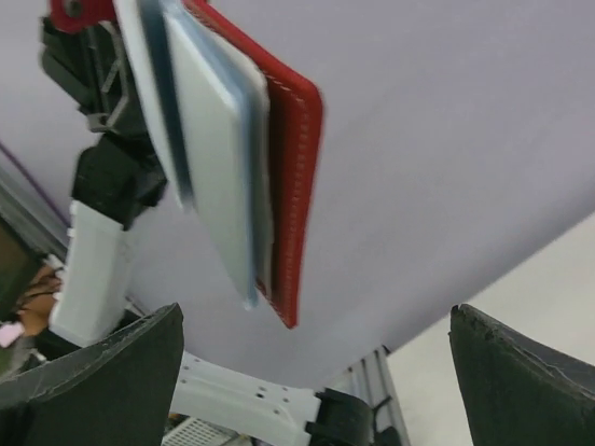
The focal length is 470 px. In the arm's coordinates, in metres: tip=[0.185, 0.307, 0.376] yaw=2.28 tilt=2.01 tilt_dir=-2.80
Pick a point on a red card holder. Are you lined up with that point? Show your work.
Red card holder: at (294, 99)
Spot straight below the gripper: (315, 312)
Error right in the picture ~ 0.037 m, after correcting for the viewing angle (in raw pixels, the point is left of the landing spot)
Error up in the picture ~ -0.025 m, after correcting for the viewing angle (in raw pixels, the point is above the landing spot)
Picture right, in the arm's axes = (cos(yaw), sin(yaw)) = (cos(2.28), sin(2.28)) = (-0.651, 0.759)
Picture up, in the arm's axes = (-sin(yaw), cos(yaw)) = (-0.759, -0.651)
Move = error right * picture right + error up * picture up = 0.037 * (-0.651, 0.759) + (-0.025) * (-0.759, -0.651) = (-0.005, 0.044) m
Target = tip + move = (0.185, 0.307) + (-0.005, 0.044) = (0.180, 0.351) m
Distance to move = sqrt((-0.005)**2 + 0.044**2) = 0.044 m
Lined up (within 0.02 m)? 0.044 >= 0.02, so no
